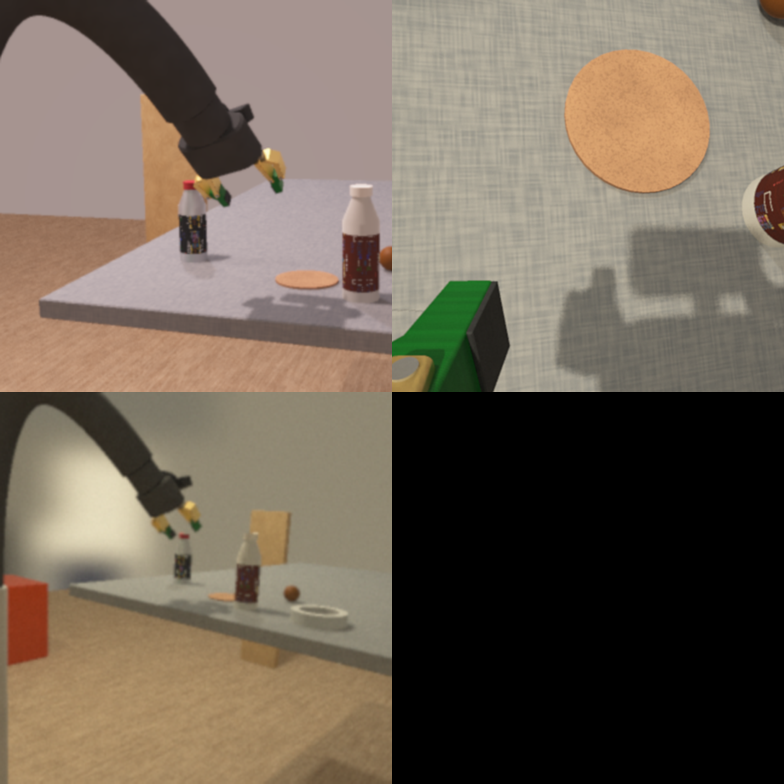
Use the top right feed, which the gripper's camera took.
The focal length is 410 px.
Please say distance from gripper finger tip until the coaster. In mm, please. Just the number. 188
